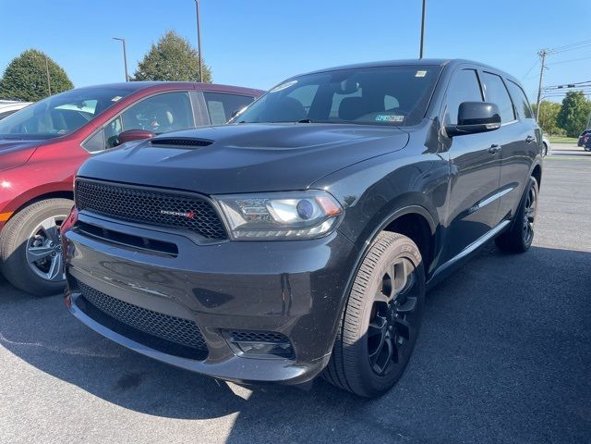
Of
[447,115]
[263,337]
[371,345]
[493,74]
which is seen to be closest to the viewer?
[263,337]

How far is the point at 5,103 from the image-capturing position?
8.94 metres

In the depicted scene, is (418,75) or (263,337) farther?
(418,75)

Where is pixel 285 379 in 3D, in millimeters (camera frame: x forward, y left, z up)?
(1785, 38, -625)

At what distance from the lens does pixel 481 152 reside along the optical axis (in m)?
3.18

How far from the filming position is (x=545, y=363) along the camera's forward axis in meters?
2.66

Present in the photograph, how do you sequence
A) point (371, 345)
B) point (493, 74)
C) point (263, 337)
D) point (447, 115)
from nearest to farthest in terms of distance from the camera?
point (263, 337) < point (371, 345) < point (447, 115) < point (493, 74)

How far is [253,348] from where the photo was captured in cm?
186

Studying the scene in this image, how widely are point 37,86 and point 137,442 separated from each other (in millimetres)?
53529

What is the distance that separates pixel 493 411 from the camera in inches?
87.0

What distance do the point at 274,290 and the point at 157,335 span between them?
0.72m

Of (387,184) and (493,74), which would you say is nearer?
(387,184)

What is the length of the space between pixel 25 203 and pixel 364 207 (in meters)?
2.71

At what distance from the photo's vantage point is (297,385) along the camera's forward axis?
1849 mm

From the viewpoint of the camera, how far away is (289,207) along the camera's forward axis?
1.81m

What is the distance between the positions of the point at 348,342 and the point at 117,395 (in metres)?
1.28

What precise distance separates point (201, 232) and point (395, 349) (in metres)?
1.26

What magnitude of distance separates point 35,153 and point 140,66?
139 feet

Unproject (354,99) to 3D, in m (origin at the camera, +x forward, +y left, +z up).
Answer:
(3.16, -0.41, 0.86)

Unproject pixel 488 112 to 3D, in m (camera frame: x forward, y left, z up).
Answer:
(2.79, -1.20, 0.68)

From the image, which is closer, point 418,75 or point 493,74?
point 418,75

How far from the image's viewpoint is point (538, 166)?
16.0ft

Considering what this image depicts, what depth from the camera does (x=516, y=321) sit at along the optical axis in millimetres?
3215
